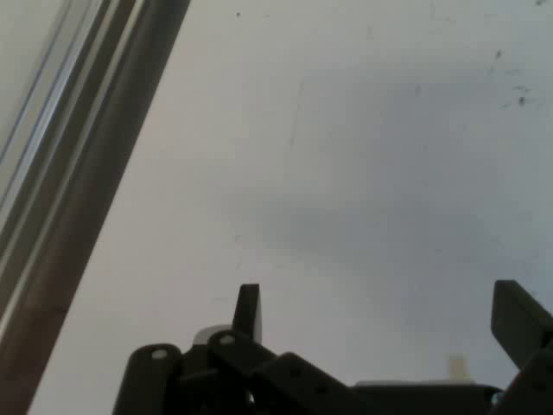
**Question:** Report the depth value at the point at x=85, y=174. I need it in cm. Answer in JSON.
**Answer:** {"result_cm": 49.6}

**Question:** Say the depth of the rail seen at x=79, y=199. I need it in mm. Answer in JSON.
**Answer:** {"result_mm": 491}

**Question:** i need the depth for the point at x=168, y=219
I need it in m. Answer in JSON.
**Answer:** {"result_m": 0.417}

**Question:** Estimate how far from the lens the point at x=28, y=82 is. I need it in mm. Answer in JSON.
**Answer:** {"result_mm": 546}

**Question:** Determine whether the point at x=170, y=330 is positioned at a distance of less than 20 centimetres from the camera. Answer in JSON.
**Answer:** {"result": false}

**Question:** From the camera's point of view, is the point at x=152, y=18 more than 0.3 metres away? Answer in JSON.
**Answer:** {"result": true}

